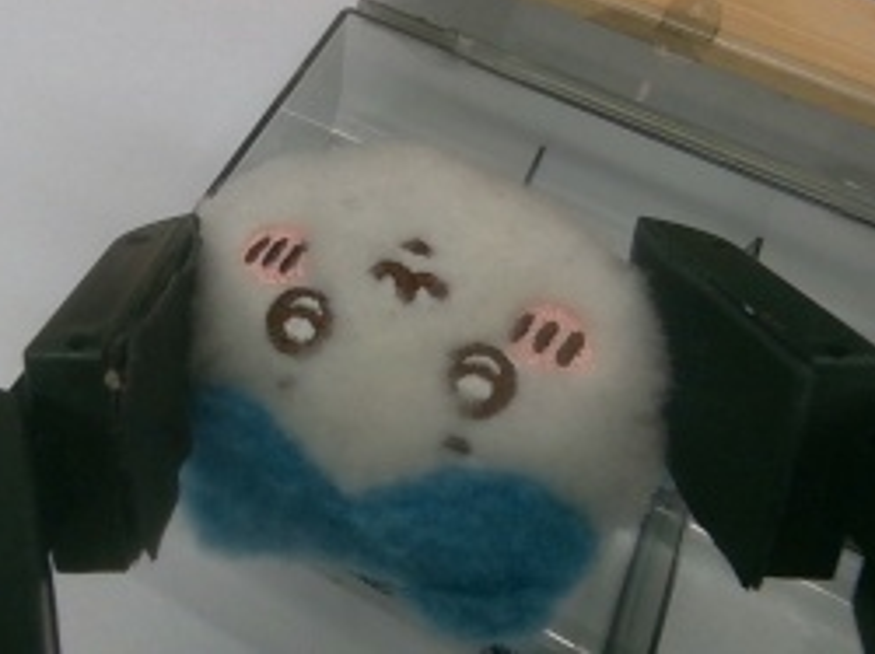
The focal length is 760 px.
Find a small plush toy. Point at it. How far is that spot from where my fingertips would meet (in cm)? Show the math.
Where the fingertips would meet: pixel (398, 278), depth ≈ 11.2 cm
Small plush toy: pixel (428, 354), depth ≈ 7.1 cm
Forward = object depth − fingertip depth = 7.1 − 11.2 = -4.1 cm
Right of the fingertips ≈ 0.0 cm
Down from the fingertips ≈ 0.5 cm
Distance = √(forward² + right² + down²) = √((-4.1)² + 0.0² + 0.5²) = 4.1 cm
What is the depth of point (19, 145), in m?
0.23
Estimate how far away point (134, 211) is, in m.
0.22
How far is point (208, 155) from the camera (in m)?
0.23
